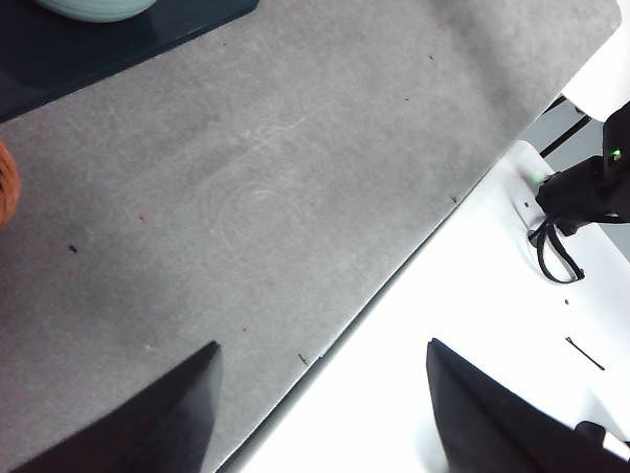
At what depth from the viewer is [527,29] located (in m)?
0.610

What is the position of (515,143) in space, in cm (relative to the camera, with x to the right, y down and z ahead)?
(22.0, -10.2, 52.0)

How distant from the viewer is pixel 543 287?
1.520 feet

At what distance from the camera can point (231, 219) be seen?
1.090 ft

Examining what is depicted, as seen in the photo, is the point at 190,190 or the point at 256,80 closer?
the point at 190,190

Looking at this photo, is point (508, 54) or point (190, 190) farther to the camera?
point (508, 54)

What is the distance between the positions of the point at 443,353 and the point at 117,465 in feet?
0.229

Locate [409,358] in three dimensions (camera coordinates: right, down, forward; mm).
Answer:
(73, 94, 365)

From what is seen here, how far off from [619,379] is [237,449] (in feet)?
1.308

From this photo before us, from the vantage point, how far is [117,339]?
10.84 inches

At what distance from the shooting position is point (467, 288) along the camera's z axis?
0.416 metres

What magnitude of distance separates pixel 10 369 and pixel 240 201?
0.546 feet

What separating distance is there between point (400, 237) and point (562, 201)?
7.07 inches

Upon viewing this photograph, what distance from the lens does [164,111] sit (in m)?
0.335

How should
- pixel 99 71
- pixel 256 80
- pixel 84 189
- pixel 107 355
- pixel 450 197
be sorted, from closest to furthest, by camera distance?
pixel 107 355
pixel 84 189
pixel 99 71
pixel 256 80
pixel 450 197

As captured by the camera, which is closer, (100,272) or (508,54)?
(100,272)

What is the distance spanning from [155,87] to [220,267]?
13.6 centimetres

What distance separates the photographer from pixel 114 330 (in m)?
0.276

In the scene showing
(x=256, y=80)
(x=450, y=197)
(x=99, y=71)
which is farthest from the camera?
(x=450, y=197)

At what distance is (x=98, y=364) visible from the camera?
0.877ft

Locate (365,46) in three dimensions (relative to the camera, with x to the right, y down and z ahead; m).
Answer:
(0.049, -0.182, 0.456)

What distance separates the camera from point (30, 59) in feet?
0.988

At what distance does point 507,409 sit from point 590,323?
0.469 metres
